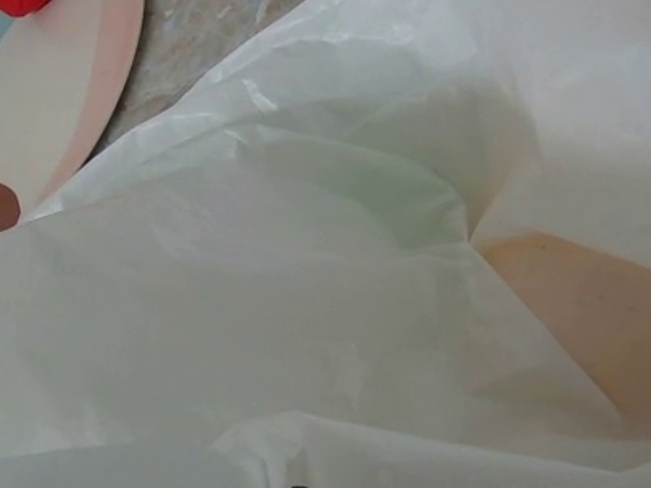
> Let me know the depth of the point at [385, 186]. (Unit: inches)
9.3 inches.
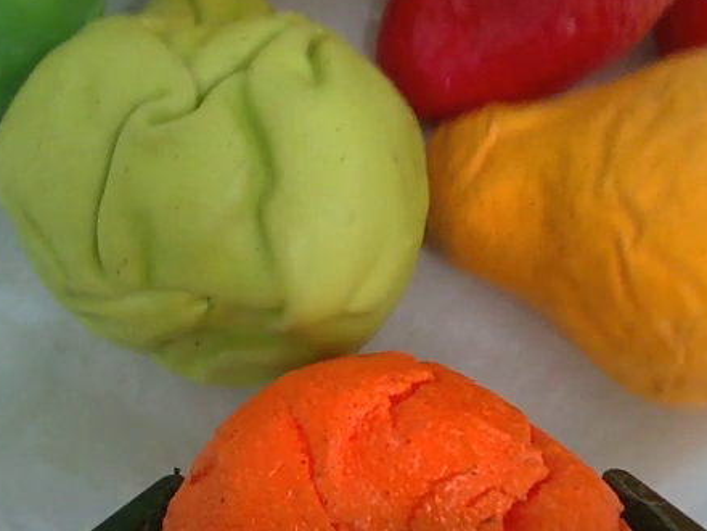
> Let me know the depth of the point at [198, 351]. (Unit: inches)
4.4 inches.
